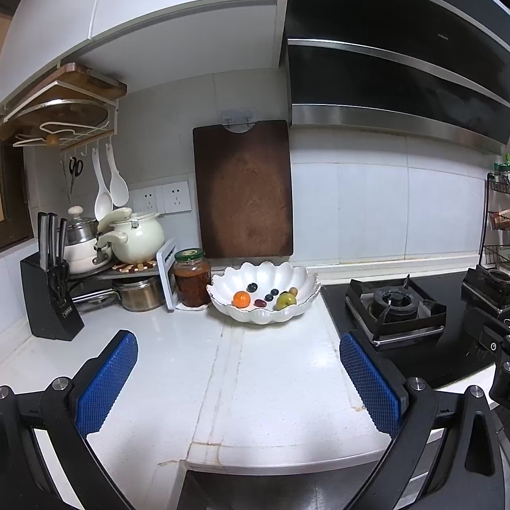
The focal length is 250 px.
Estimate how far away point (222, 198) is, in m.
0.685
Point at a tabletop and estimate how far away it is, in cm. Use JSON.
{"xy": [169, 362], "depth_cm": 45.4}
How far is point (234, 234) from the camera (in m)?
0.715
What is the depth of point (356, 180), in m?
0.653
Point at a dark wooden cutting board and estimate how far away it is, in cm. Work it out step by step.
Pixel: (243, 190)
Edge pixels: (196, 194), (291, 188)
Size in pixels = √((291 - 196)² + (194 - 188)²) = 95 px
Real size ≈ 27.1 cm
Distance from the camera = focal length · real size / size in pixels = 250 · 27.1 / 95 = 71.3 cm
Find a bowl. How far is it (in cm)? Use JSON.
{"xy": [264, 294], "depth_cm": 68.7}
